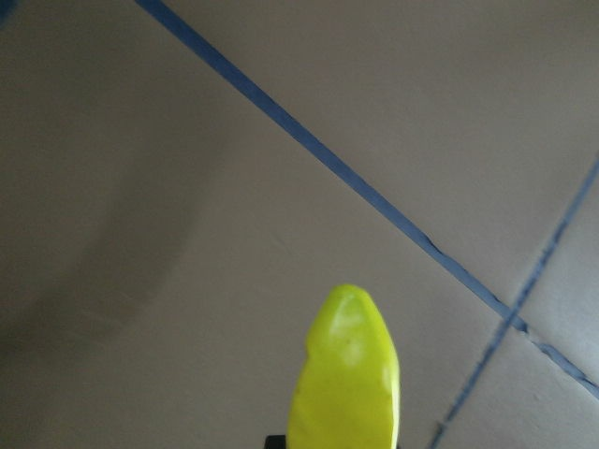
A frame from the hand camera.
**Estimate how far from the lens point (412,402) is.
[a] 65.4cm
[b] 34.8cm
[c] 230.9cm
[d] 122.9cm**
b

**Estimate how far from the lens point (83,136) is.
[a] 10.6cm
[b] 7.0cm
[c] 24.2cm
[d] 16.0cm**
c

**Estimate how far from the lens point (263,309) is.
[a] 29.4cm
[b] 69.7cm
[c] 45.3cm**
a

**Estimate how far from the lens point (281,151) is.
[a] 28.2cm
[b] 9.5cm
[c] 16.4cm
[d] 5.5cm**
a

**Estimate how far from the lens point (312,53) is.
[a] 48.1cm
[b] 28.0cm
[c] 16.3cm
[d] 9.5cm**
b

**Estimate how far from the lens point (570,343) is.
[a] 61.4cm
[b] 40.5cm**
b

